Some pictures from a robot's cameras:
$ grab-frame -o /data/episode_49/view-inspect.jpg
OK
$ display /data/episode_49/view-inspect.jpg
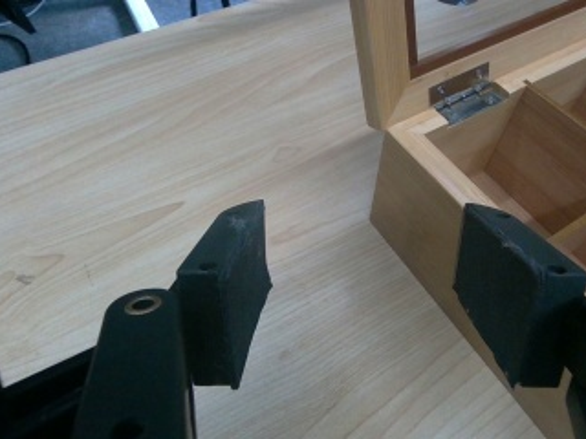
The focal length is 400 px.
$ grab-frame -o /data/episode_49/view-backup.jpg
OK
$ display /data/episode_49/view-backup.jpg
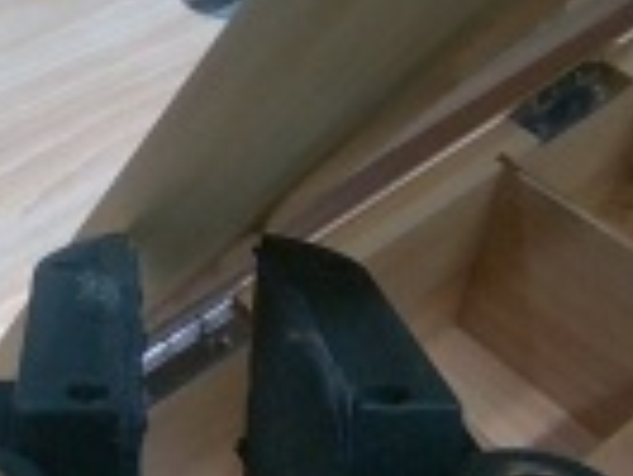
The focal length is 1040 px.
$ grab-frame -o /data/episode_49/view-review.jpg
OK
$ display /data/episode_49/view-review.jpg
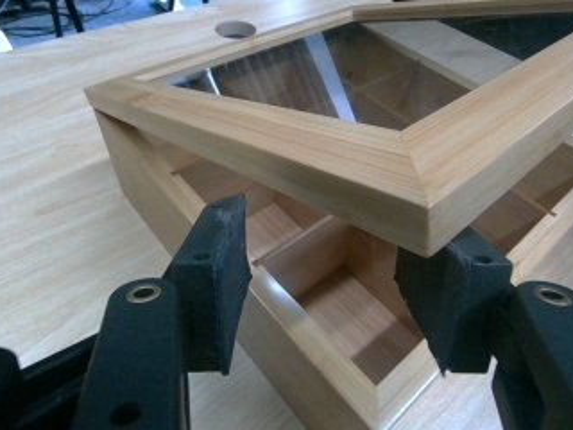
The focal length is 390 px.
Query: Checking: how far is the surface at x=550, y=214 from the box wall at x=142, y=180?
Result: 22.0 cm
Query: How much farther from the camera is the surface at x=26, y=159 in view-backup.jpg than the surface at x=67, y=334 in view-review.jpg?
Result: 15.7 cm
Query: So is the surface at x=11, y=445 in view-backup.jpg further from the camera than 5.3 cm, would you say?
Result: yes
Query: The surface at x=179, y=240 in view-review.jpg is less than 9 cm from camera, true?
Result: no
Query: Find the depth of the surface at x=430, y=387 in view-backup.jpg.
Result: 8.1 cm
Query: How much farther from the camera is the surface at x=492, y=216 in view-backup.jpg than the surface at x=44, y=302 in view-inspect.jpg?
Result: 7.0 cm
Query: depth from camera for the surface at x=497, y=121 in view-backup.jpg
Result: 29.1 cm
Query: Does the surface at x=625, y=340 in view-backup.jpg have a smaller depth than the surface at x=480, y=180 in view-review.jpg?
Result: no
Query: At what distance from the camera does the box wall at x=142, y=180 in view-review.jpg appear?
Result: 22.1 cm
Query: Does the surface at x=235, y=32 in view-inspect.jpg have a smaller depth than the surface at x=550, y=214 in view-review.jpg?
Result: no
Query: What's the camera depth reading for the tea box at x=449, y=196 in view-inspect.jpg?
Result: 15.4 cm
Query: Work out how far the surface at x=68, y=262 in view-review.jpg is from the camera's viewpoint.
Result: 24.7 cm
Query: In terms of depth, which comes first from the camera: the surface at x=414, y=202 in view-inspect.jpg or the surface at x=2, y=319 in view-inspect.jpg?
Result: the surface at x=414, y=202 in view-inspect.jpg
